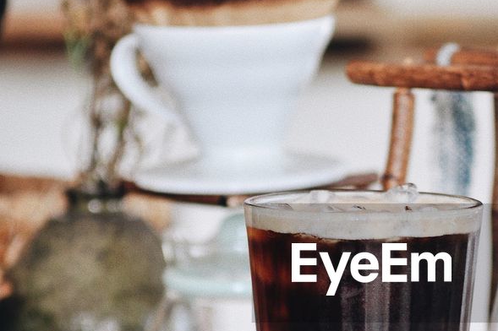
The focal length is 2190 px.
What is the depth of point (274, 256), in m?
0.86
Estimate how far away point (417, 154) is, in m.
1.09
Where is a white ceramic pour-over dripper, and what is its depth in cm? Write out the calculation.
Location: (225, 97)
Edges: (111, 67), (336, 162)
Size in pixels = √((336 − 111)² + (162 − 67)²) = 244 px
True size ≈ 12.0 cm
Distance = focal length × true size ÷ size in pixels = 2190 × 12.0 ÷ 244 = 107.7 cm
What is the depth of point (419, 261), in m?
0.85
